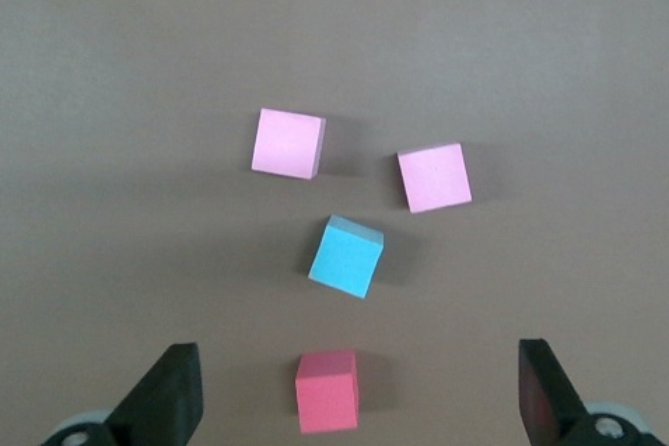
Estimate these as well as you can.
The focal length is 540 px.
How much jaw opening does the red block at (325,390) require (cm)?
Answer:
6.4 centimetres or so.
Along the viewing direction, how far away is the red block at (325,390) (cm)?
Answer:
About 54.9 centimetres.
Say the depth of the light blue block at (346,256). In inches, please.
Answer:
Roughly 21.5 inches from the viewpoint.
